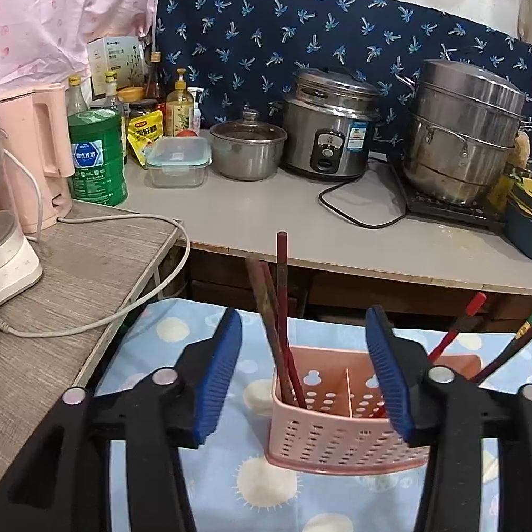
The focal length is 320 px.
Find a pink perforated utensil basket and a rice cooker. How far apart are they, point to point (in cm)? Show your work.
Pink perforated utensil basket: pixel (325, 437), depth ≈ 22.2 cm
Rice cooker: pixel (331, 116), depth ≈ 71.3 cm
Offset in the image plane ≈ 42.9 cm
Depth offset = 71.3 - 22.2 = 49.1 cm
Straight-line distance = sqrt(offset in the image plane^2 + depth offset^2) = sqrt(42.9^2 + 49.1^2) = 65.2 cm
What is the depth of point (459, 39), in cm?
80.0
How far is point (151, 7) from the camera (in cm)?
78.7
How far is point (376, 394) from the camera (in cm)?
28.5
